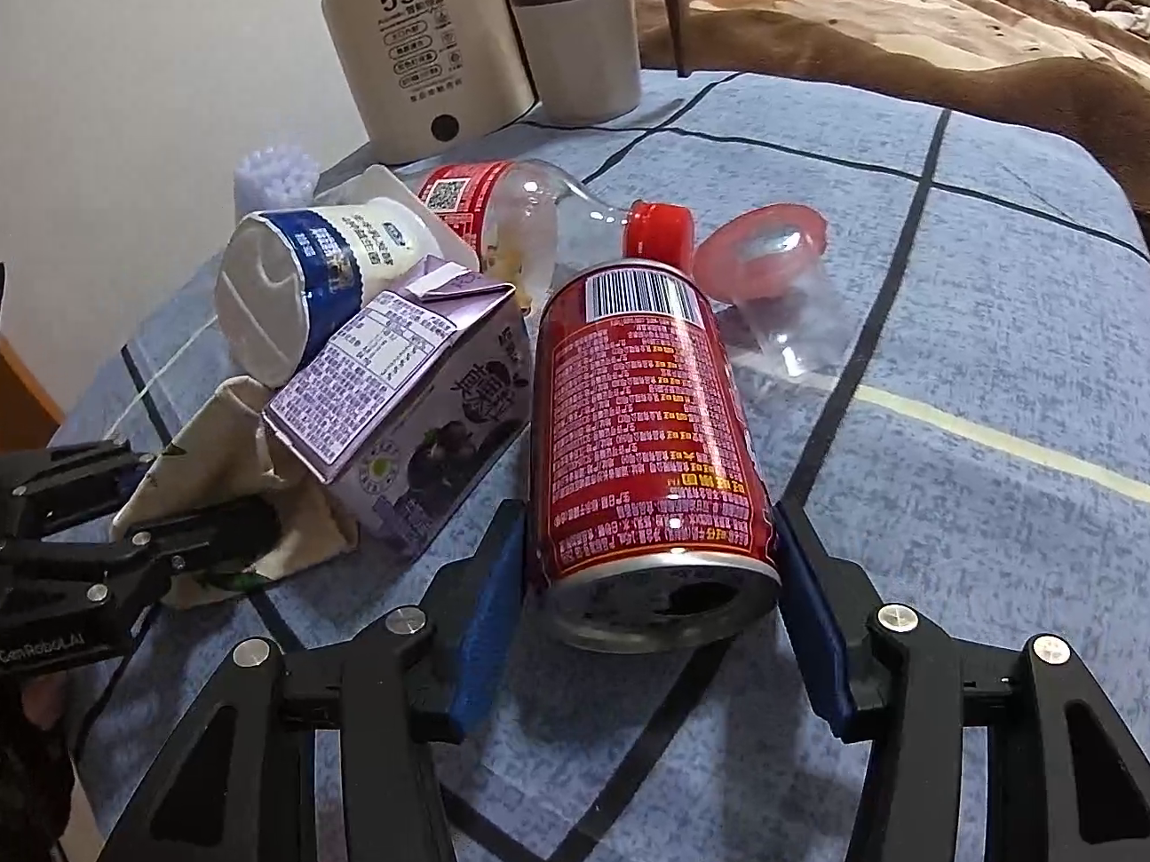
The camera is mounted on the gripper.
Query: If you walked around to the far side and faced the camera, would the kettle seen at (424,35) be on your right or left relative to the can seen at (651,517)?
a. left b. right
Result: b
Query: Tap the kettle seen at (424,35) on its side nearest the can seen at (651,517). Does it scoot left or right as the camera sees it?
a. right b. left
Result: b
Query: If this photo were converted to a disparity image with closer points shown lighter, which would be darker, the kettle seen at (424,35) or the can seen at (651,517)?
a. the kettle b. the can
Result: a
